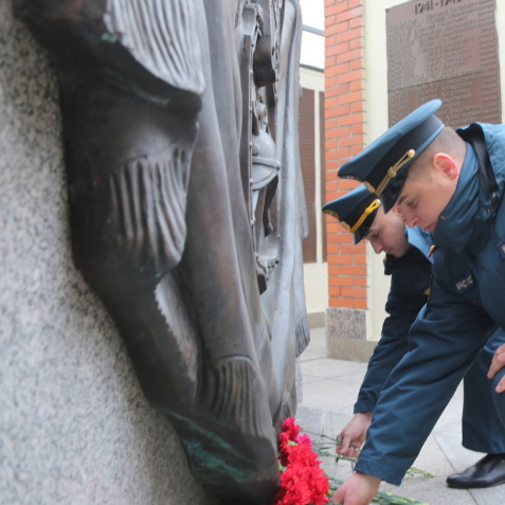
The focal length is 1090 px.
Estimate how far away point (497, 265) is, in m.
2.442
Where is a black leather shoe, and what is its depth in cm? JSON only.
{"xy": [484, 473], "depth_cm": 318.6}
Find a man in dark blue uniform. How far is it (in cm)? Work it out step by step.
Position in the image: (395, 340)
Opposite edges: (355, 190), (478, 486)
Apparent size = sqrt((478 - 355)^2 + (486 - 190)^2) = 321 px
Actual size: about 92.0 cm
Distance = focal length * actual size / apparent size = 1090 * 92.0 / 321 = 312.4 cm
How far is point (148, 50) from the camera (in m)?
1.685
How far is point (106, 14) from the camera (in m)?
1.647
